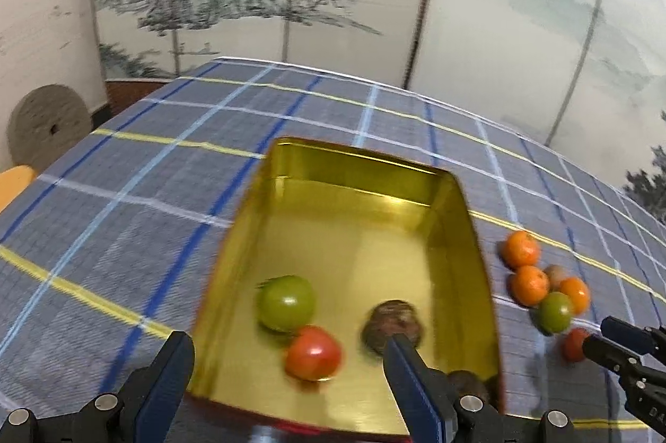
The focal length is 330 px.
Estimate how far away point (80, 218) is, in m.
0.270
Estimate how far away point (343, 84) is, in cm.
53.0
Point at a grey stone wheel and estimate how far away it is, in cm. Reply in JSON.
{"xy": [47, 130], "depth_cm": 111.6}
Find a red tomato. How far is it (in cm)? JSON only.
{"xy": [313, 354], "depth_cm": 17.5}
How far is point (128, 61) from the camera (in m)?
1.241
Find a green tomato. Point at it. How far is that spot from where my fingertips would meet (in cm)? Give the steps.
Where the fingertips would meet: at (285, 335), depth ≈ 13.1 cm
Green tomato: at (287, 303), depth ≈ 19.0 cm
Ahead = object depth - fingertip depth = 19.0 - 13.1 = 5.9 cm
Right of the fingertips ≈ 0.1 cm
Down from the fingertips ≈ -0.4 cm
Distance = √(ahead² + right² + down²) = √(5.9² + 0.1² + (-0.4)²) = 5.9 cm
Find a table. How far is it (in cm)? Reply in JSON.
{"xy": [116, 231], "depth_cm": 26.2}
